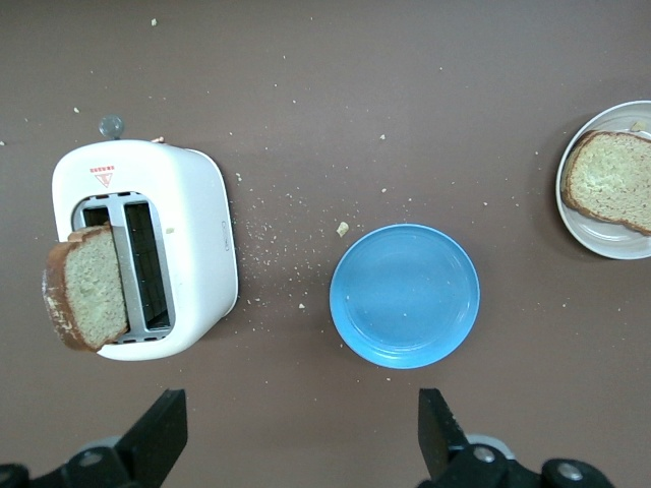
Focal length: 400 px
The lateral shift required before the jaws line up with the toaster near <193, 203> is 0.13 metres to the left.
Only counting the approach direction, the blue plate near <405, 295> is forward of the fingertip plane by 0.38 metres.
The camera is separated from the toaster near <193, 203> by 0.40 metres.
Relative to the jaws, the side-to-side position of the blue plate near <405, 295> is 0.11 metres to the right.
For pointing at the toaster near <193, 203>, the required shift in the wrist image is up.
